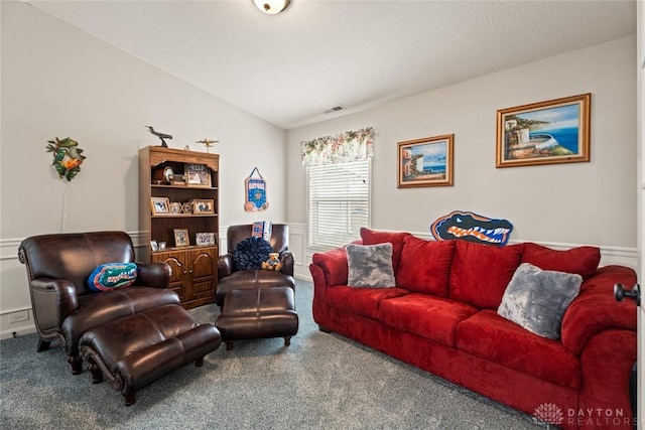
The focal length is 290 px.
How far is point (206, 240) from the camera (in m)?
3.730
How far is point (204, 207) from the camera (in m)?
3.681
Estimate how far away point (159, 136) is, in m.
3.312
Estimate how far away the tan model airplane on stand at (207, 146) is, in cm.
377.2
